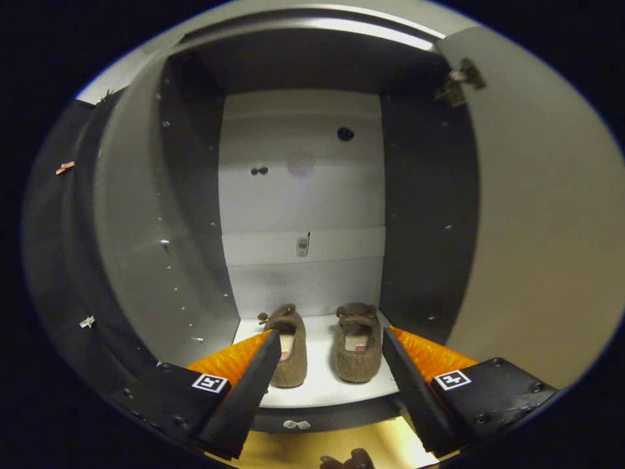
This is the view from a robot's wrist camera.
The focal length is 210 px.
Input: I'm trying to figure out how much farther back the point at 476,303 is than the point at 411,382. Any idea?
A: 9 cm B: 5 cm
Output: A
Input: I'm trying to figure out how much farther back the point at 336,240 is than the point at 323,399. Any idea?
A: 15 cm B: 21 cm
Output: B
Input: I'm trying to figure out how much farther back the shoe cabinet at 302,195 is than the point at 407,264. Any idea?
A: 4 cm B: 7 cm C: 12 cm
Output: B
Input: I'm trying to figure out how much farther back the point at 386,215 is than the point at 294,343. Any idea?
A: 20 cm B: 39 cm C: 14 cm D: 28 cm
Output: C
